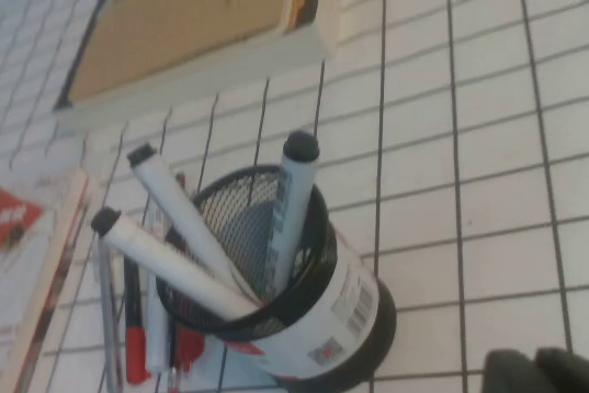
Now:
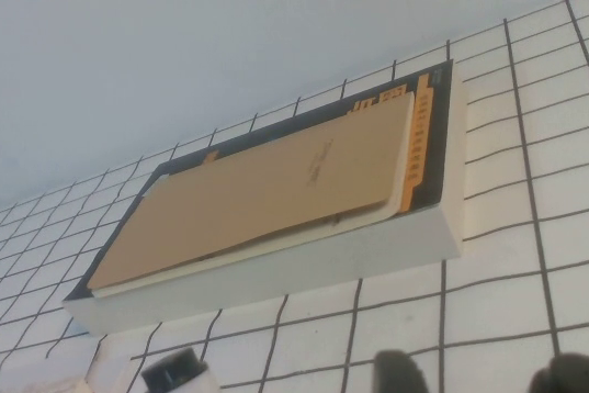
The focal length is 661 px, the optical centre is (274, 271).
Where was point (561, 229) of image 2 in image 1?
[397, 34]
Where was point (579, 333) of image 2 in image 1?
[394, 107]
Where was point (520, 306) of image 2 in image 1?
[364, 92]
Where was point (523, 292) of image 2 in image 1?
[368, 82]
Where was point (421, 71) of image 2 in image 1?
out of view
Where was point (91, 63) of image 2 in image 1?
out of view
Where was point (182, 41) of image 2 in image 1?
out of view
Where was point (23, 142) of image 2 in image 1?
out of view
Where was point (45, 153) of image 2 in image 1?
out of view
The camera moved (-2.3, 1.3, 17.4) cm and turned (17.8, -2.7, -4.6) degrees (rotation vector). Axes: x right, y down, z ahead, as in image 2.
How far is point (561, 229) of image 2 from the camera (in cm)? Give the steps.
Match in image 1: (397, 34)
Lens distortion: small
With the camera's turn undone = (397, 34) rotated by (-17.8, 2.7, 4.6) degrees = (432, 259)
Parallax in x = 432 - 561 = -129 px
Pixels from centre = 432 - 274 = 158 px
Depth = (focal length * move right - pixels from centre * move ahead) / parallax = (661 * (-2.3) - 158 * 17.4) / (-129) = (-1520.3 - 2749.2) / (-129) = -4269.5 / (-129) = 33.1 cm
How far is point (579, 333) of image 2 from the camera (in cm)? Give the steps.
Match in image 1: (394, 107)
Lens distortion: small
With the camera's turn undone = (394, 107) rotated by (-17.8, 2.7, 4.6) degrees = (428, 326)
Parallax in x = 428 - 579 = -151 px
Pixels from centre = 428 - 274 = 154 px
Depth = (focal length * move right - pixels from centre * move ahead) / parallax = (661 * (-2.3) - 154 * 17.4) / (-151) = (-1520.3 - 2679.6) / (-151) = -4199.9 / (-151) = 27.8 cm
